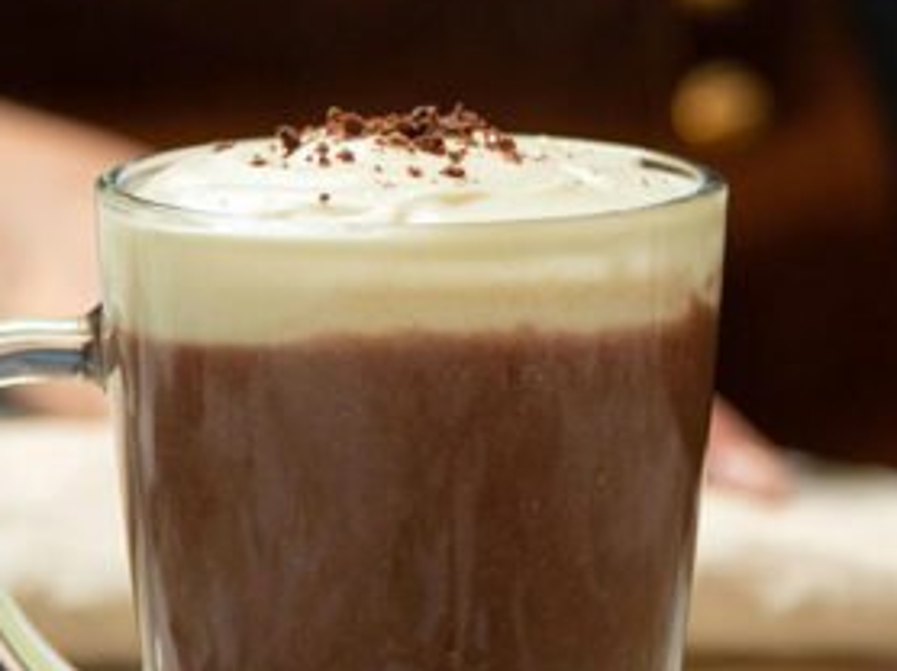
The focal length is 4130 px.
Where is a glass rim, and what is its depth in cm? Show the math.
Position in the image: (333, 224)
Opposite edges: (101, 204), (727, 185)
Size in pixels = √((727 - 101)² + (204 - 185)²) = 626 px
True size ≈ 7.8 cm
Distance = focal length × true size / size in pixels = 4130 × 7.8 / 626 = 51.5 cm
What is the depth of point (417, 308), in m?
0.486
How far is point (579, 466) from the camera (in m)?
0.496
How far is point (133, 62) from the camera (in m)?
0.860
